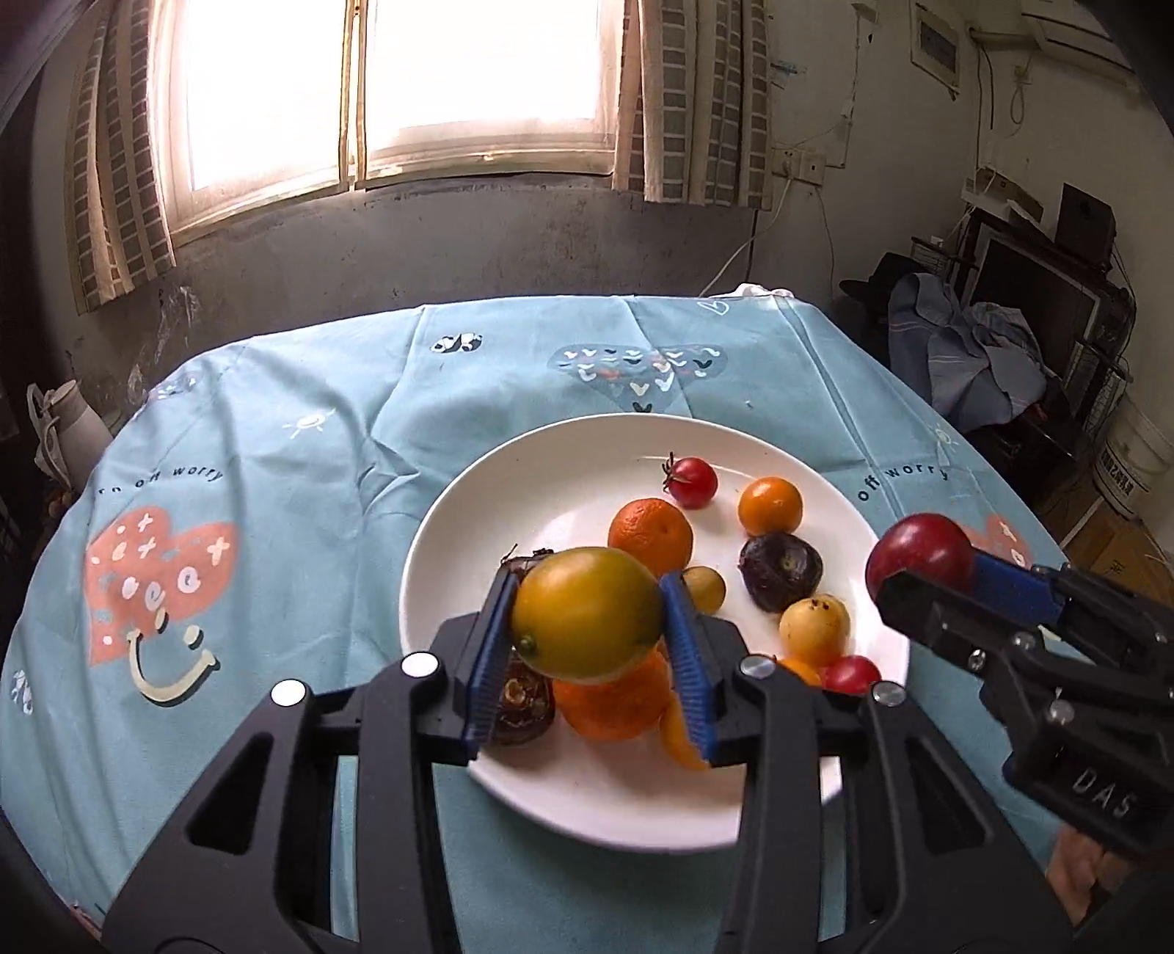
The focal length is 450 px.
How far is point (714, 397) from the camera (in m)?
0.351
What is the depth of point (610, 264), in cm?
97.4
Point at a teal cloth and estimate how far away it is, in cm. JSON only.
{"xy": [307, 448], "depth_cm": 29.1}
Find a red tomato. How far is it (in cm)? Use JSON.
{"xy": [690, 478], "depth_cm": 26.7}
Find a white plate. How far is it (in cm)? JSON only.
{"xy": [552, 488], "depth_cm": 27.2}
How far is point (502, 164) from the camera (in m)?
0.763
